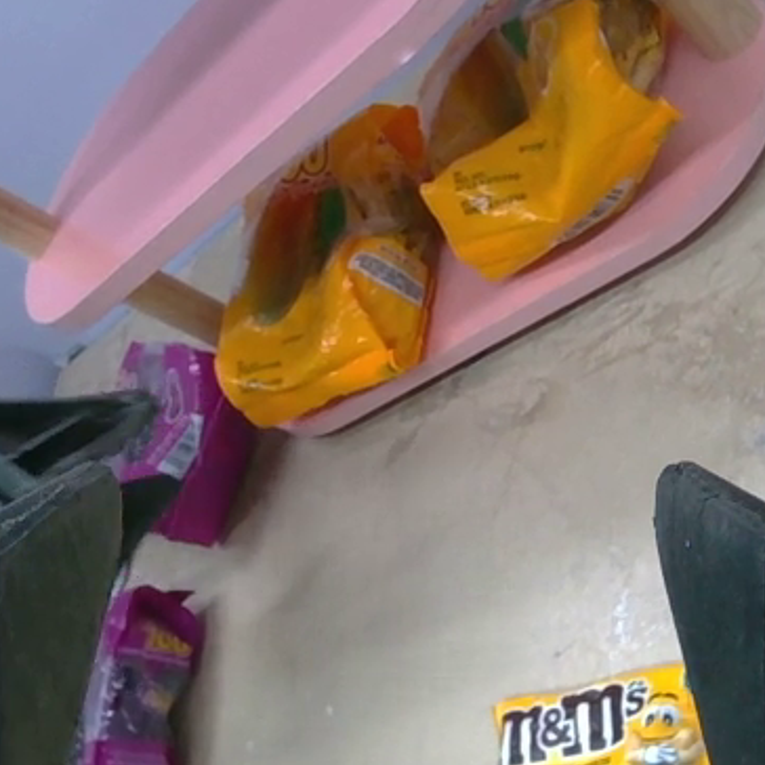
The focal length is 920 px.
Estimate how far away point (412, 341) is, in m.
0.496
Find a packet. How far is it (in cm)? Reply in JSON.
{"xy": [600, 742], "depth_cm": 34.9}
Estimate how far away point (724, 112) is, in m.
0.417
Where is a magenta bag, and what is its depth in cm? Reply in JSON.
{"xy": [198, 446], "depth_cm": 60.4}
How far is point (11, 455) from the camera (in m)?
0.430
